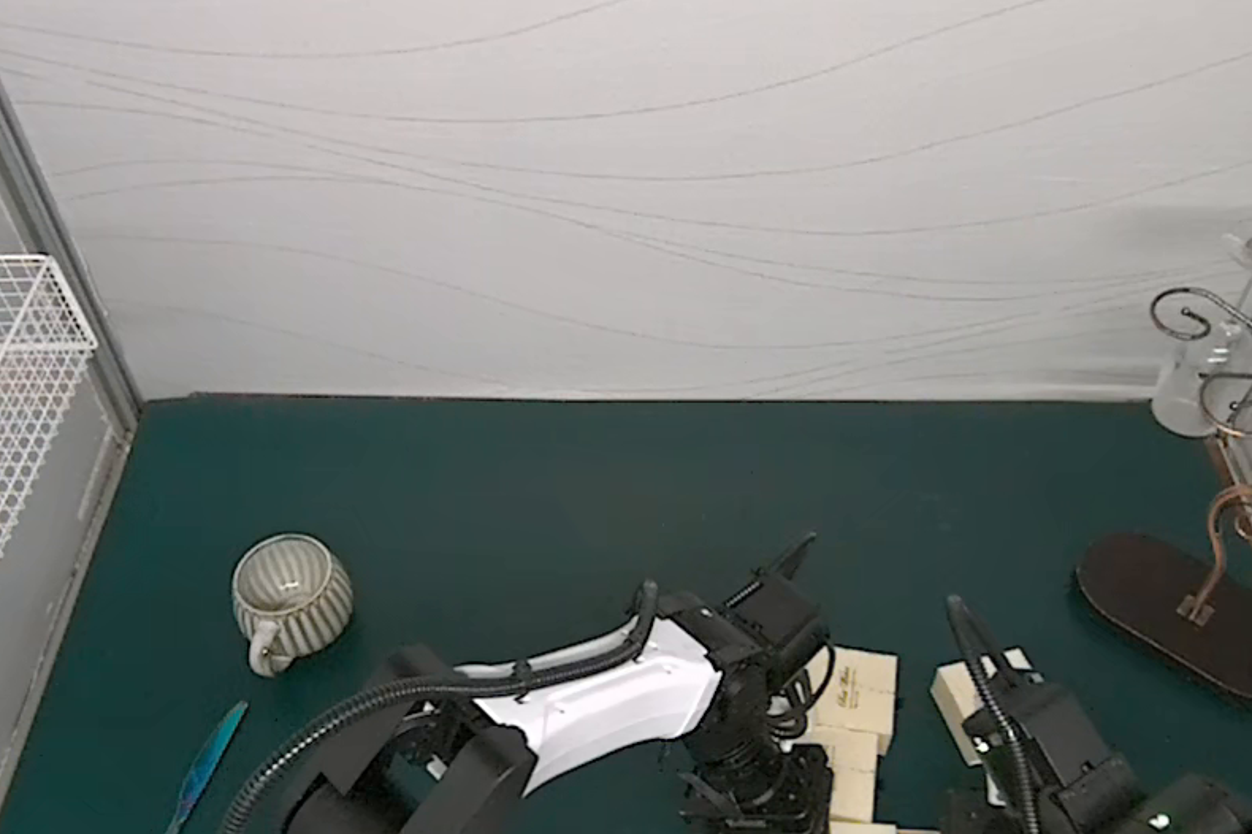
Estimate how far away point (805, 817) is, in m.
0.80
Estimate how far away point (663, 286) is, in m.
1.16
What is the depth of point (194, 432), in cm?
124.3
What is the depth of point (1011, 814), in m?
0.68
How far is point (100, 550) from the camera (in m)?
1.12
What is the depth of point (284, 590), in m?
1.07
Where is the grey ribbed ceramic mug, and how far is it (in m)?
(292, 587), 1.074 m
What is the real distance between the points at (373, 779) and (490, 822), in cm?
6.7
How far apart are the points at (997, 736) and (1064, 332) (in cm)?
68.7
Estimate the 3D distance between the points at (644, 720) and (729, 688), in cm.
8.4
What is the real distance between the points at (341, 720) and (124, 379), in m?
0.88
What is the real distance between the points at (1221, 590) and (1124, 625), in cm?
8.6
